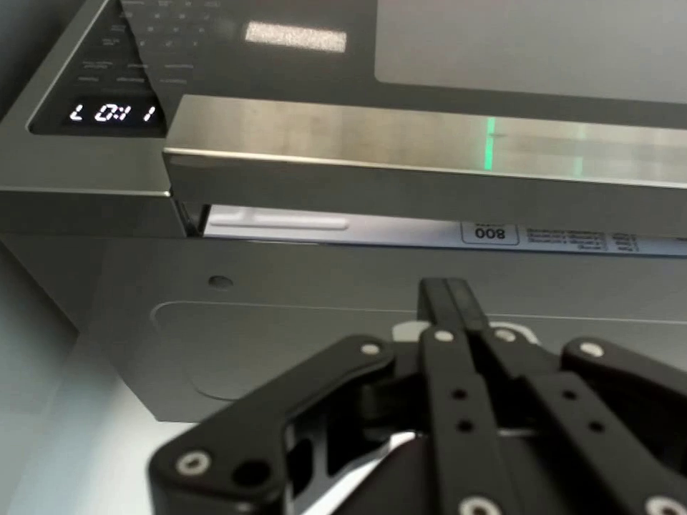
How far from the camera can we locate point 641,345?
0.32m

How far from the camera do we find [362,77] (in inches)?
10.01

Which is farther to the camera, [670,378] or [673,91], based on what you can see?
[673,91]

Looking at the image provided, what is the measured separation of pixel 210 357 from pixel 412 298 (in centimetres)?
15.4

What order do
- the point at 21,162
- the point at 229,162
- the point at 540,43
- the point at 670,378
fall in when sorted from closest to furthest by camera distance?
the point at 670,378
the point at 229,162
the point at 21,162
the point at 540,43

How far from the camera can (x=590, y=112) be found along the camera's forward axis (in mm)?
243

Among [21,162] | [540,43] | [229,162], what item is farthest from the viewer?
[540,43]

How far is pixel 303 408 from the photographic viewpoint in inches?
3.88

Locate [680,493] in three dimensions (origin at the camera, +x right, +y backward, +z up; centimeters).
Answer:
(4.6, -7.1, -3.2)

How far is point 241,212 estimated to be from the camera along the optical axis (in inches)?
10.35

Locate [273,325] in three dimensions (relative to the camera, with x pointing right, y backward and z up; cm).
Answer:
(-4.3, -32.0, -4.2)

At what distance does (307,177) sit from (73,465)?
39.0 cm

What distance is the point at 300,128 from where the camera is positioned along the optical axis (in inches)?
8.88

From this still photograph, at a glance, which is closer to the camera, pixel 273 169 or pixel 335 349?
pixel 335 349

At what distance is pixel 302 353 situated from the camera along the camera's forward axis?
346 mm

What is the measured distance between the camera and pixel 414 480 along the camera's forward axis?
3.31 inches

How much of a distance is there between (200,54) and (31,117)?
0.09 metres

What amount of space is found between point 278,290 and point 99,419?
11.78 inches

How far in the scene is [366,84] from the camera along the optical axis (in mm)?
251

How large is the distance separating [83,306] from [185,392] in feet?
0.42

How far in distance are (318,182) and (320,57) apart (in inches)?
3.21

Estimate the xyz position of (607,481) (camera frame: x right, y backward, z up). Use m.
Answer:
(0.037, -0.074, -0.032)

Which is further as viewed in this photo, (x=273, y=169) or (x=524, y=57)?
(x=524, y=57)
